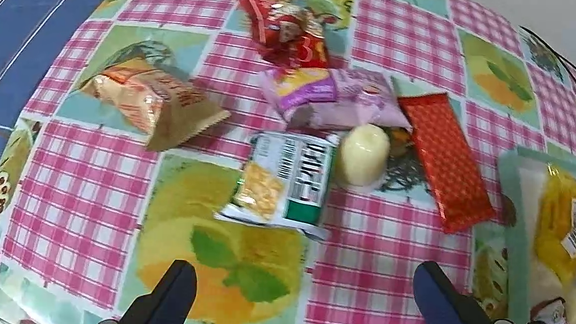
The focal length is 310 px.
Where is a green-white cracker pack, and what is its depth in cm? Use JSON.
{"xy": [283, 182], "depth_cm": 18.5}
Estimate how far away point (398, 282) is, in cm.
19.8
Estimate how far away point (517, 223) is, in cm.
20.7
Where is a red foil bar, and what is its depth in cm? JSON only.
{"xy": [447, 160], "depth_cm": 22.9}
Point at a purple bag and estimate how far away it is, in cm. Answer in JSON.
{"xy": [334, 97], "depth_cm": 20.1}
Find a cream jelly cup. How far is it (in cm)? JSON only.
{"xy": [362, 153], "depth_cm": 19.4}
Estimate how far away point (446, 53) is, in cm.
28.7
